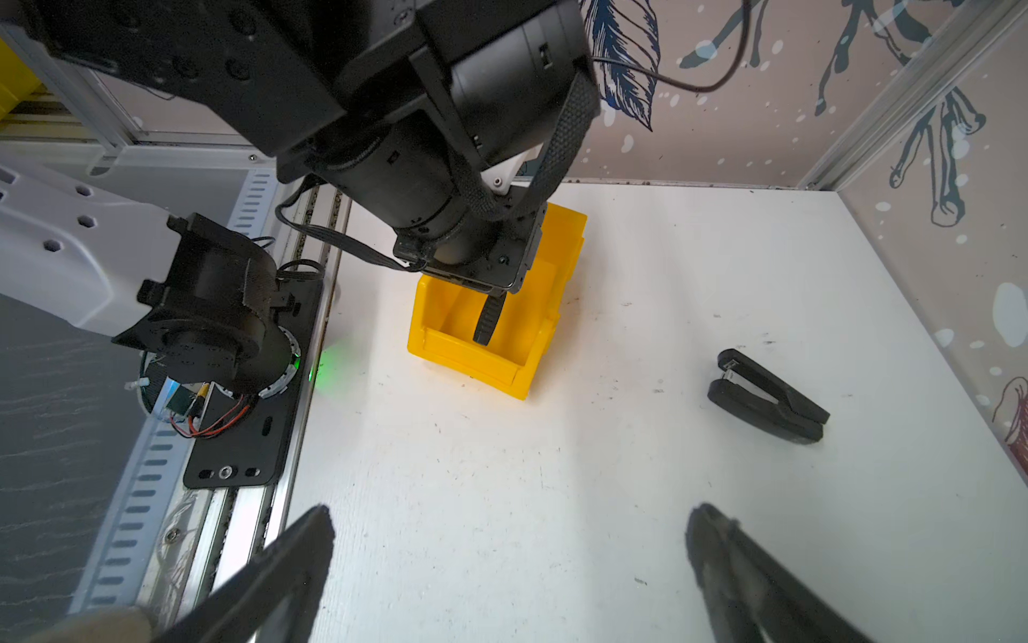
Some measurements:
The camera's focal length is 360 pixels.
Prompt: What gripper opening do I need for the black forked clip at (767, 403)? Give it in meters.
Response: 0.050 m.

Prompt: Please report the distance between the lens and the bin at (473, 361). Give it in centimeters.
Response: 33.0 cm.

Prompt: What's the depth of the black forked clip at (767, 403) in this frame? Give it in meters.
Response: 0.346 m.

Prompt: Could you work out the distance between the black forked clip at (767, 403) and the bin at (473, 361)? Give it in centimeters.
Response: 28.4 cm.

